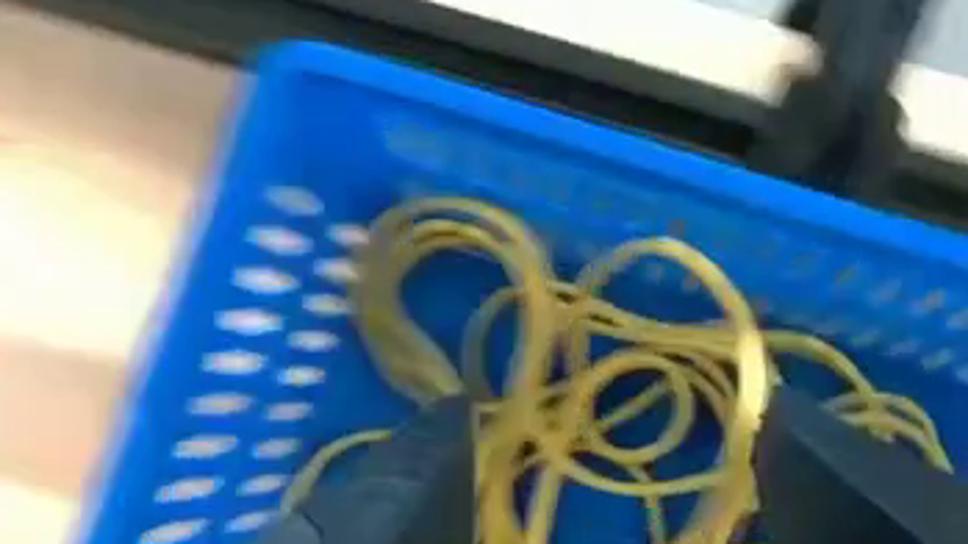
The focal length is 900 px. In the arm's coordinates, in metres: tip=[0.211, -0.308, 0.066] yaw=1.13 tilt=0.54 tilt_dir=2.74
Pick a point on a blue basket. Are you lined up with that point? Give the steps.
Blue basket: at (692, 467)
Where the gripper would land: (606, 433)
Gap right in the picture ≈ 0.016 m
Gap up in the picture ≈ -0.007 m
Picture right, in the arm's axes = (cos(yaw), sin(yaw)) = (cos(1.13), sin(1.13)) = (0.427, 0.904)
Picture up, in the arm's axes = (-sin(yaw), cos(yaw)) = (-0.904, 0.427)
Move = gap right · picture right + gap up · picture up = 0.016 · (0.427, 0.904) + (-0.007) · (-0.904, 0.427) = (0.013, 0.011) m
Target = tip + move = (0.211, -0.308) + (0.013, 0.011) = (0.224, -0.297) m
Length of the move = √(0.013² + 0.011²) = 0.017 m
Lined up (within 0.02 m)? 0.017 < 0.02, so yes
